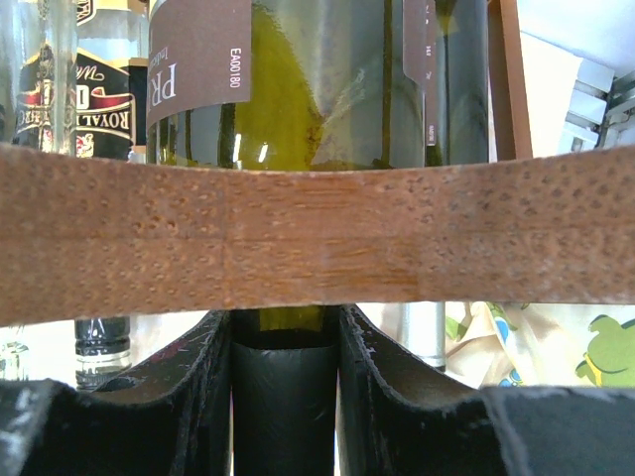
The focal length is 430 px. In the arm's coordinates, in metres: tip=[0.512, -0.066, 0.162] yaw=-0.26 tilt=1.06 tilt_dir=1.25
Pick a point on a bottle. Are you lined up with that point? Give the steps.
Bottle: at (116, 66)
Going straight down, the gripper lands at: (288, 300)
Offset right in the image ≈ -0.083 m
Offset up in the image ≈ 0.118 m
Image right, in the arm's axes = (cos(yaw), sin(yaw)) = (cos(-0.26), sin(-0.26)) = (0.966, -0.257)
Image up, in the arm's axes = (-sin(yaw), cos(yaw)) = (0.257, 0.966)
Move = offset right * image right + offset up * image up = -0.083 * (0.966, -0.257) + 0.118 * (0.257, 0.966) = (-0.050, 0.135) m
Target = tip + move = (0.512, -0.066) + (-0.050, 0.135) = (0.462, 0.069) m
Length of the move = sqrt((-0.050)^2 + 0.135^2) = 0.144 m
Lined up (within 0.02 m)? 0.144 >= 0.02, so no
